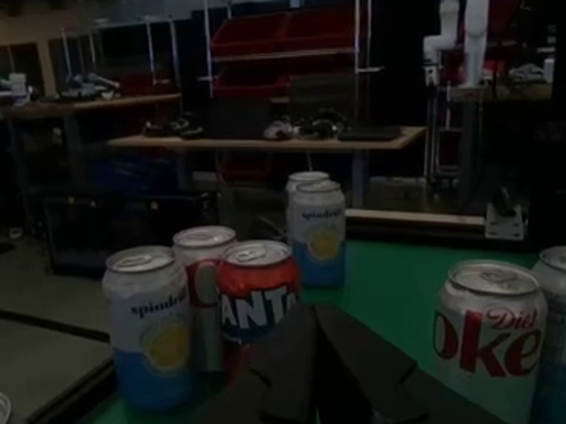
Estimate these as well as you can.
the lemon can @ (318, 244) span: 126 millimetres
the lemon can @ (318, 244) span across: 62 millimetres
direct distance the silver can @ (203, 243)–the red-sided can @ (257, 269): 71 millimetres
